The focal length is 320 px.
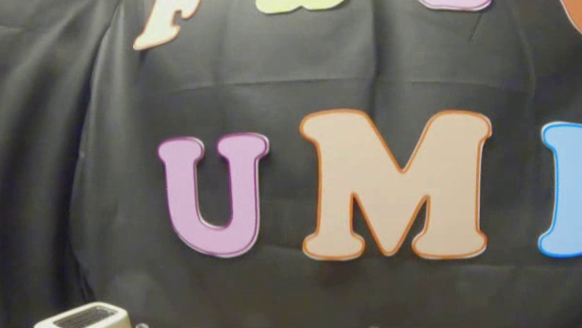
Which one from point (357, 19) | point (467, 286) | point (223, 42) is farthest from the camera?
point (223, 42)

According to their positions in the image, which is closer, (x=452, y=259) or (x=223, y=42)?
(x=452, y=259)

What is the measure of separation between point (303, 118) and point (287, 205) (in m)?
0.204

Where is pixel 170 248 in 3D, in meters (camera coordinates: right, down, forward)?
(-0.307, 0.235, 0.728)

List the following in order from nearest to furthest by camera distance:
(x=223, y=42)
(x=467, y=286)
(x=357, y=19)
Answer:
(x=467, y=286) < (x=357, y=19) < (x=223, y=42)

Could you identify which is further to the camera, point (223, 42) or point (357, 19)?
point (223, 42)

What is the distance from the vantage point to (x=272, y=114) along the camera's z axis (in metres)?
0.658

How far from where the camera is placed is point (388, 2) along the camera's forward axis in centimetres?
62.4

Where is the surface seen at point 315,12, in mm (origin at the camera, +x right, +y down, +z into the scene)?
(55, -419, 672)

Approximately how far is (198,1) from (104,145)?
1.828 feet

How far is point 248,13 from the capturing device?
73.1cm

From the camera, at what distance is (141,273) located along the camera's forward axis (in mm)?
747

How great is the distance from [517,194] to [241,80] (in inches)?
25.40

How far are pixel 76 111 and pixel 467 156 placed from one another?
104.6 cm

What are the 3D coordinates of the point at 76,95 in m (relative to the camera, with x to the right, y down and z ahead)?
(-0.667, -0.274, 0.810)

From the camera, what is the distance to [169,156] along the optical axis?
2.422ft

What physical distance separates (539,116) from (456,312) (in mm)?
492

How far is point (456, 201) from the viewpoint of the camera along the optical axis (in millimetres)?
528

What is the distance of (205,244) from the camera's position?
701mm

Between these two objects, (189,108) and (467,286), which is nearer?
(467,286)

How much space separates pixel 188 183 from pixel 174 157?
8.3 cm

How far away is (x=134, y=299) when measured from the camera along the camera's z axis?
2.433 ft

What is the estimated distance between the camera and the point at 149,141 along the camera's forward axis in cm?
76.6
